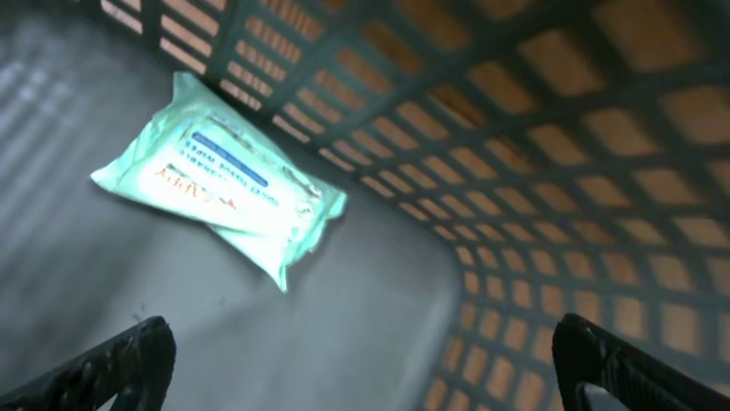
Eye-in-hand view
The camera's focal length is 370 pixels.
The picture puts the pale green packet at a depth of 20.4 centimeters.
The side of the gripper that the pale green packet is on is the left.
